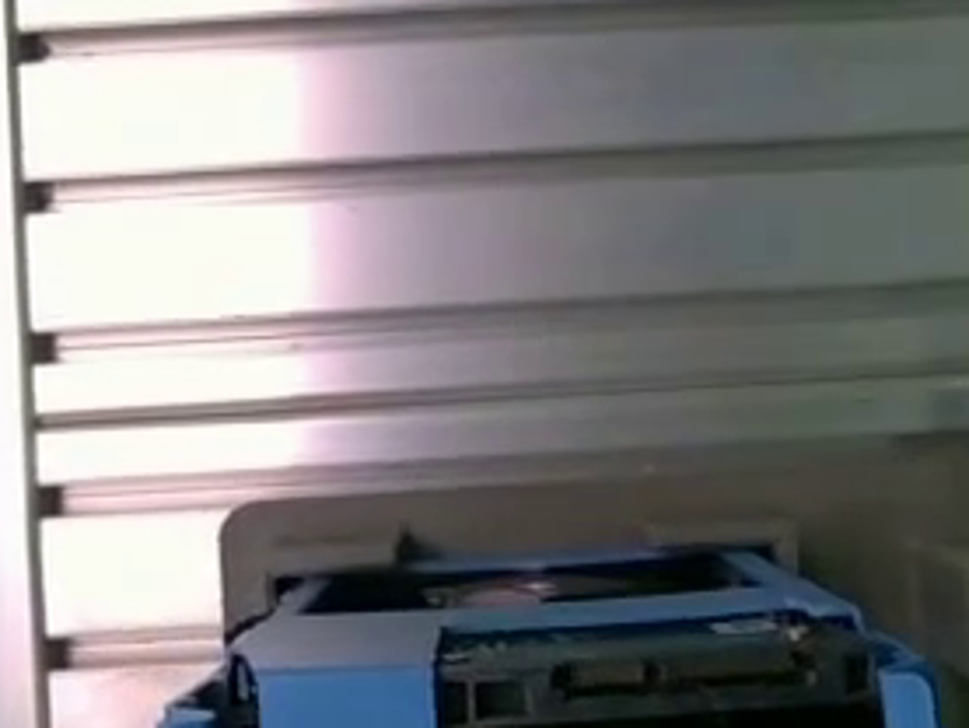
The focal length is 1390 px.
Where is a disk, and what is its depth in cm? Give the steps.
Location: (550, 691)
Opposite edges: (167, 709), (913, 651)
Size in pixels = √((913 - 167)² + (709 - 651)²) = 748 px
Actual size ≈ 11.5 cm
Distance = focal length · actual size / size in pixels = 1390 · 11.5 / 748 = 21.4 cm
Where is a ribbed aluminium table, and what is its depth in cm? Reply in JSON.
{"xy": [799, 8], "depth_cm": 36.8}
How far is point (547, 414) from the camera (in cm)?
36.4
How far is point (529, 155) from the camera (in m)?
0.366
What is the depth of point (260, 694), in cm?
20.7
